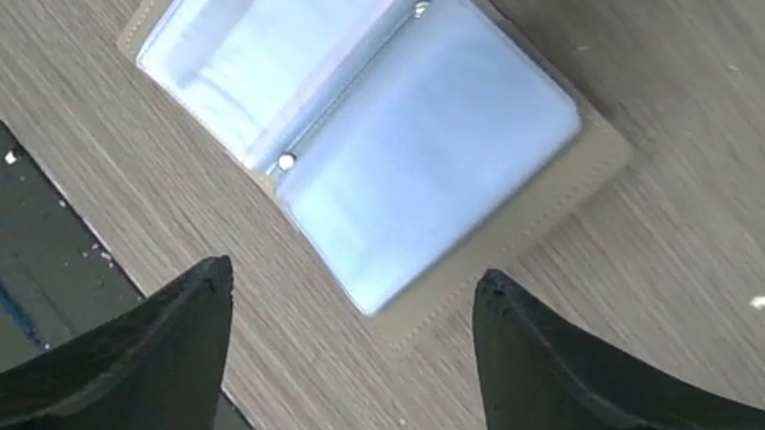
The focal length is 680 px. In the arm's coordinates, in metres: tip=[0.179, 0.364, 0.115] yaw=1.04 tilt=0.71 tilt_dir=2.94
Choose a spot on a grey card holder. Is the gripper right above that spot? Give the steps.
Grey card holder: pixel (411, 134)
Where the gripper would land: (413, 210)
Offset right in the image ≈ -0.003 m
Offset up in the image ≈ 0.024 m
Image right, in the arm's axes = (cos(yaw), sin(yaw)) = (cos(1.04), sin(1.04)) = (0.506, 0.862)
Image up, in the arm's axes = (-sin(yaw), cos(yaw)) = (-0.862, 0.506)
Move = offset right × image right + offset up × image up = -0.003 × (0.506, 0.862) + 0.024 × (-0.862, 0.506) = (-0.022, 0.010) m
Goal = tip + move = (0.179, 0.364) + (-0.022, 0.010) = (0.157, 0.374) m
Length of the move = √((-0.022)² + 0.010²) = 0.024 m
Lined up (within 0.02 m)? 0.024 ≥ 0.02, so no
